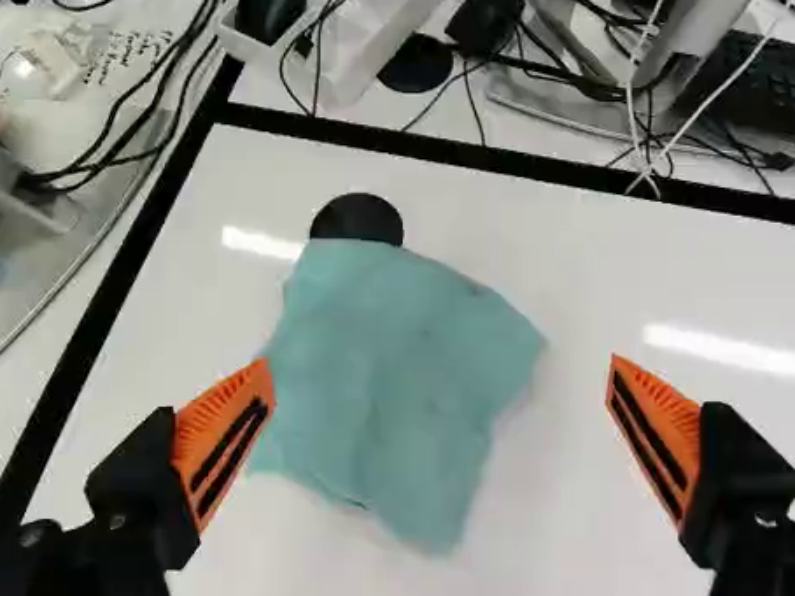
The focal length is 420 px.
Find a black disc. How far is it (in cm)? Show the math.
Pixel: (354, 216)
Edges: (315, 214), (401, 221)
Apparent size = √((401 − 315)² + (221 − 214)²) = 86 px
Actual size ≈ 8.2 cm
Distance = focal length × actual size / apparent size = 420 × 8.2 / 86 = 40.0 cm
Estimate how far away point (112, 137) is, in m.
0.465
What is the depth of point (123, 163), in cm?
45.0
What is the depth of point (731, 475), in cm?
10.7
